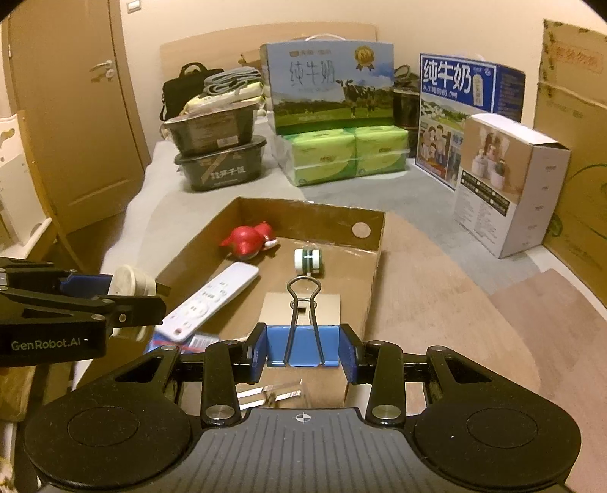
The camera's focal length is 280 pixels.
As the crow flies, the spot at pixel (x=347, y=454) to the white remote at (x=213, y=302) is 26.3 cm.
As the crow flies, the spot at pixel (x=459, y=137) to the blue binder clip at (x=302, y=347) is 51.7 cm.
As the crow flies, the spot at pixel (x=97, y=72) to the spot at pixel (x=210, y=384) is 188.3 cm.
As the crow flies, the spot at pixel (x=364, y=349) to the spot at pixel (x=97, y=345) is 10.5 cm.
